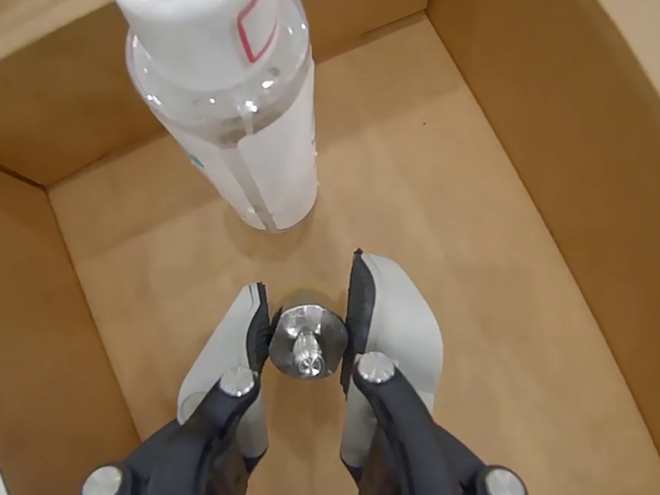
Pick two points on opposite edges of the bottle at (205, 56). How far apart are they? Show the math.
Real size: about 4.0 cm
Edges: (129, 76), (309, 31)
Size in pixels = sqrt((309 - 129)^2 + (76 - 31)^2) = 186 px
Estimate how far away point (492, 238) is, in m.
0.159
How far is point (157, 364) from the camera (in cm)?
16.0
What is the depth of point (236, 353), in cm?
9.8
